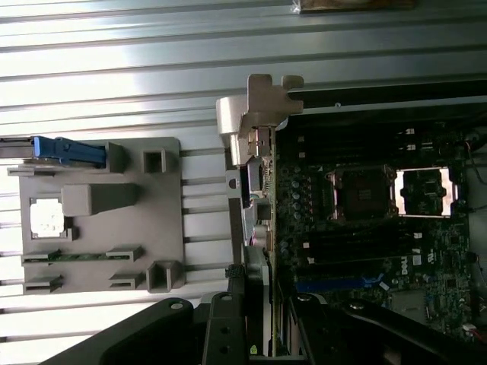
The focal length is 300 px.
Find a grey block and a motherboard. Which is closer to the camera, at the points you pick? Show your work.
Grey block: at (84, 199), depth: about 26.8 cm
Motherboard: at (373, 218), depth: about 39.8 cm
Depths: 26.8 < 39.8
Closer to the camera: grey block
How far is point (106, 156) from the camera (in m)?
0.371
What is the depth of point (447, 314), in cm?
40.5
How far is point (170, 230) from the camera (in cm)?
41.1
